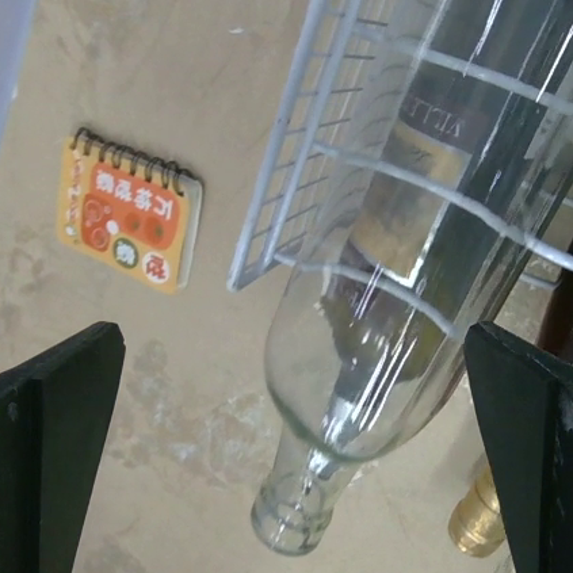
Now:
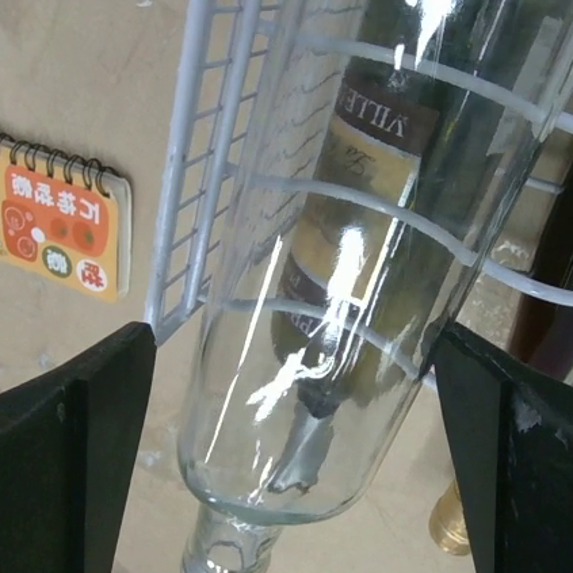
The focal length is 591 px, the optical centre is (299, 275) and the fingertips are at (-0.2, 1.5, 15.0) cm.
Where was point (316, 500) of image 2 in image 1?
[368, 440]
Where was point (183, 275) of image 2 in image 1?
[264, 234]
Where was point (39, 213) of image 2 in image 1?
[117, 207]
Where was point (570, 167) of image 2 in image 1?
out of view
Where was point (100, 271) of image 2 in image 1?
[164, 264]
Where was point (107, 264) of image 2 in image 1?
[171, 258]
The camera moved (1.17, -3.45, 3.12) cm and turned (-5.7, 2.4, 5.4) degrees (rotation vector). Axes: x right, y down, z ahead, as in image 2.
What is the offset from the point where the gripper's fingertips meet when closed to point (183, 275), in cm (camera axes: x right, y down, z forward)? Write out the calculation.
Match in image 1: (264, 234)
Lens distortion: small
With the camera's turn undone = (264, 234) rotated by (5.7, -2.4, -5.4) degrees = (232, 179)
Disparity in y = 179 - 275 = -96 px
Pixels from centre = 179 - 275 = -96 px
Depth = (focal length * move down - pixels from centre * move ahead) / disparity = (591 * (-3.45) - (-96) * 3.12) / (-96) = (-2038.95 - (-299.52)) / (-96) = -1739.43 / (-96) = 18.1 cm
Right of the camera = (x - centre x) * depth / focal length = (183 - 299) * 18.1 / 591 = -3.6 cm
Down from the camera = (y - centre y) * depth / focal length = (275 - 275) * 18.1 / 591 = 0.0 cm
Offset = (right, down, depth) - fingertips = (-3.6, 0.0, 18.1) - (-0.2, 1.5, 15.0) = (-3.4, -1.5, 3.1) cm
Would closing now pinch that exact spot? no
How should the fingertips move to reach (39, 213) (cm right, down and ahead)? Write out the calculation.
Match in image 1: (117, 207)
Lens distortion: small
With the camera's turn undone = (117, 207) rotated by (5.7, -2.4, -5.4) degrees = (78, 164)
Disparity in y = 164 - 213 = -49 px
Pixels from centre = 164 - 275 = -111 px
Depth = (focal length * move down - pixels from centre * move ahead) / disparity = (591 * (-3.45) - (-111) * 3.12) / (-49) = (-2038.95 - (-346.32)) / (-49) = -1692.63 / (-49) = 34.5 cm
Right of the camera = (x - centre x) * depth / focal length = (39 - 299) * 34.5 / 591 = -15.2 cm
Down from the camera = (y - centre y) * depth / focal length = (213 - 275) * 34.5 / 591 = -3.6 cm
Offset = (right, down, depth) - fingertips = (-15.2, -3.6, 34.5) - (-0.2, 1.5, 15.0) = (-15.0, -5.1, 19.5) cm
Would closing now pinch that exact spot? no
